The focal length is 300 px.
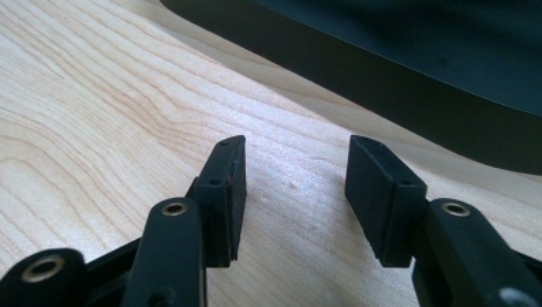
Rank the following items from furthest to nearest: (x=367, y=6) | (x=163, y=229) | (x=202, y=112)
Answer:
(x=367, y=6) > (x=202, y=112) > (x=163, y=229)

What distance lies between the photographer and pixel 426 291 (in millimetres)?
64

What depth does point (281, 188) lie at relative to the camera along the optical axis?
11.3 cm

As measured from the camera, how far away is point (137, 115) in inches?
5.22

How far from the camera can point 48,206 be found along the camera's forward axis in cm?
11.3

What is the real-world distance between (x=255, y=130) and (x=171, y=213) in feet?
0.217

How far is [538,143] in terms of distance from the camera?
0.310ft

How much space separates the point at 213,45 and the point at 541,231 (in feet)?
0.512

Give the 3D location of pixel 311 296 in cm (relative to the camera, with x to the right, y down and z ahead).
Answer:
(1.3, 4.5, 9.4)

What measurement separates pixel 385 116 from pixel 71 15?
0.598 ft

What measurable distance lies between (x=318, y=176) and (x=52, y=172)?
4.21 inches

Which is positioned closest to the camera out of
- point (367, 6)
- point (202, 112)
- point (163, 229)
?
point (163, 229)

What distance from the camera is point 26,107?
13.8 cm

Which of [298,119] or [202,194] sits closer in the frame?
[202,194]

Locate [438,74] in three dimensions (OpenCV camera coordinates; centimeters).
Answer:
(7.6, -3.6, 13.3)

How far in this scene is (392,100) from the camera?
0.376 ft

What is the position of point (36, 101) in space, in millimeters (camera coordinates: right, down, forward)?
(-110, -24, 139)

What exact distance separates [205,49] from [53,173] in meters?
0.088

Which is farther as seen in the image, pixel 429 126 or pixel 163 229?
pixel 429 126

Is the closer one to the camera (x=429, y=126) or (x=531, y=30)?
(x=429, y=126)

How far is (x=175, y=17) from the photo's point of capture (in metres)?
0.165

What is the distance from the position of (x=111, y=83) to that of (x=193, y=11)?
0.055m

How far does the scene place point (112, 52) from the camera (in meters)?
0.153
